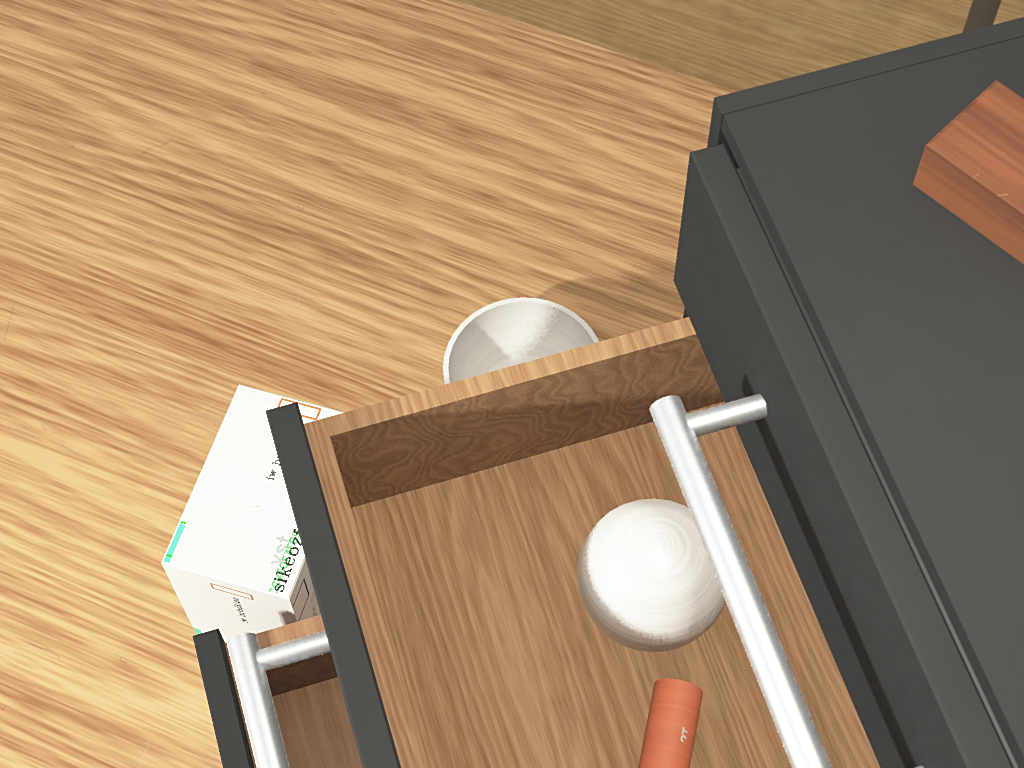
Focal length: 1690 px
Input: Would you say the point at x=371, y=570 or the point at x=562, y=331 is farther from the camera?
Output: The point at x=562, y=331
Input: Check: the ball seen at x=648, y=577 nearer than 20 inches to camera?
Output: No
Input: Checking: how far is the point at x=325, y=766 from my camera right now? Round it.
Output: 32 inches
